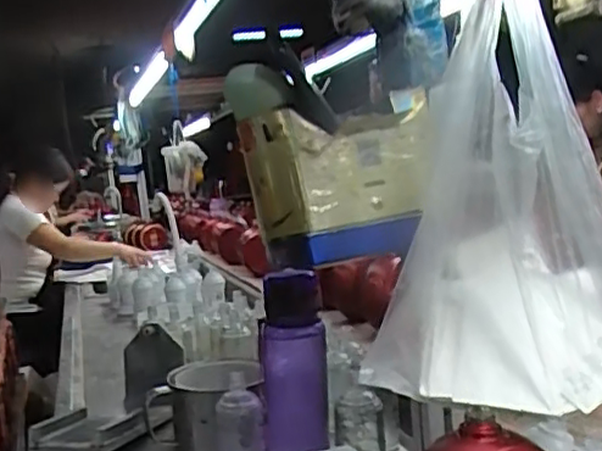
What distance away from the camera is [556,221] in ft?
1.703

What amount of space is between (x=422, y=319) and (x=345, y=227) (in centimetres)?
11.1

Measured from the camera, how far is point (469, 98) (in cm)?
53.8

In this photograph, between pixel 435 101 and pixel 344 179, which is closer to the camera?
pixel 435 101

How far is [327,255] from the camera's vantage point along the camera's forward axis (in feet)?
2.000

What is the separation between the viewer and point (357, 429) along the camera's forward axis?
0.781 metres

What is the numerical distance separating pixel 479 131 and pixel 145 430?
1.922 feet

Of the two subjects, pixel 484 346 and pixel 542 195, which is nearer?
pixel 542 195

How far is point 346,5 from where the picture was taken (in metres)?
0.656

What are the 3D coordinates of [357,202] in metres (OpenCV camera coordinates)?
(0.049, -0.019, 0.621)

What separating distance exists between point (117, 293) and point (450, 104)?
4.581ft

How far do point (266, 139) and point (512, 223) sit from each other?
219 millimetres

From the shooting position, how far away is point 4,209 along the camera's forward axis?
2.449 metres

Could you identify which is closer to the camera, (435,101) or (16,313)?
(435,101)

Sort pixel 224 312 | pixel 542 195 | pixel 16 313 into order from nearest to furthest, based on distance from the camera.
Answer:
pixel 542 195 < pixel 224 312 < pixel 16 313

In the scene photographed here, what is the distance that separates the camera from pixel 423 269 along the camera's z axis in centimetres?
55.0

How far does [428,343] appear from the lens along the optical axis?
540mm

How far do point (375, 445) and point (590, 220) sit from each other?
1.337ft

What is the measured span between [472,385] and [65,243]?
2.143 m

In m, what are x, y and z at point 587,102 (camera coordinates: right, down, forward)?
(0.820, -0.349, 2.100)

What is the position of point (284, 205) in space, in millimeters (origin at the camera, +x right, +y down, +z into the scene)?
(-14, -17, 611)

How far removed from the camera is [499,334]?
58.4 cm

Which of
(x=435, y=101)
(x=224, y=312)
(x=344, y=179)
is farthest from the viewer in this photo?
(x=224, y=312)
